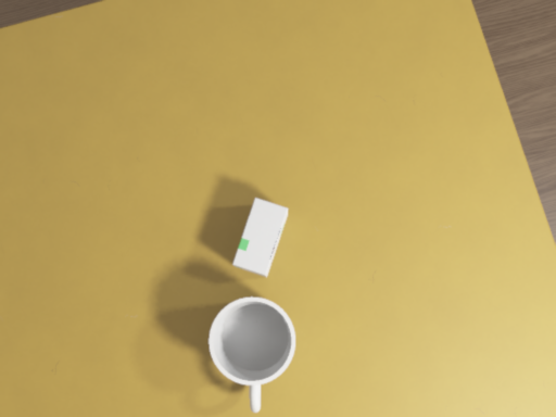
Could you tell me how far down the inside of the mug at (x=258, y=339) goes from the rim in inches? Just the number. 2.8
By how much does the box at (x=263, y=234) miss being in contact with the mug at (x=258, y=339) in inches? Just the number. 1.0
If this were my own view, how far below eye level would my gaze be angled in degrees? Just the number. 82
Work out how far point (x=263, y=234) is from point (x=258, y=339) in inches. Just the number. 4.8
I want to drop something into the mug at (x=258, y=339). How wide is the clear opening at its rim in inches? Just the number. 3.1
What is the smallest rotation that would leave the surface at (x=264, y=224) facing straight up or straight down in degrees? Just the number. 0
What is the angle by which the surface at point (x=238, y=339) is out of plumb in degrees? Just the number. 90
